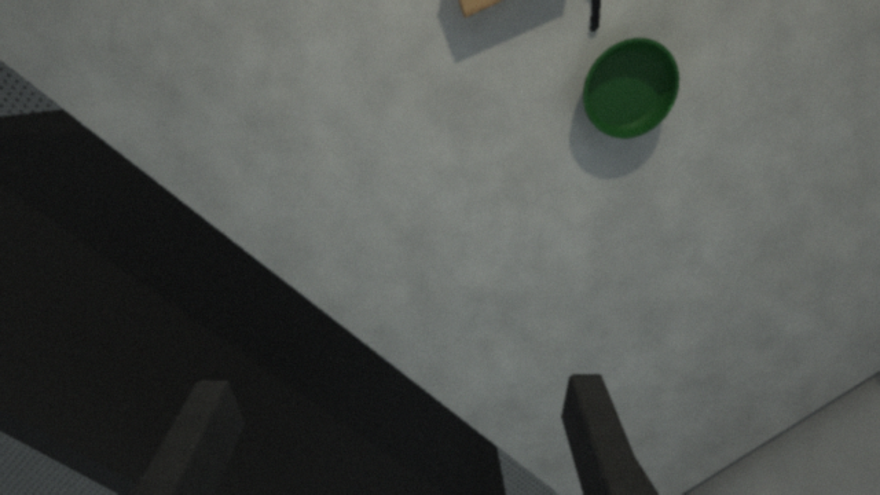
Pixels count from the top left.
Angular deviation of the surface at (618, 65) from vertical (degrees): 90 deg
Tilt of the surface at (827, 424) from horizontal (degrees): 90 deg
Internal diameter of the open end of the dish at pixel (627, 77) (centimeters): 6.8cm
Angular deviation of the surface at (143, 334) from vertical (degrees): 0 deg
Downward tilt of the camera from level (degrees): 68 deg
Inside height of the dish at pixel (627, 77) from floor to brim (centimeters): 1.4cm
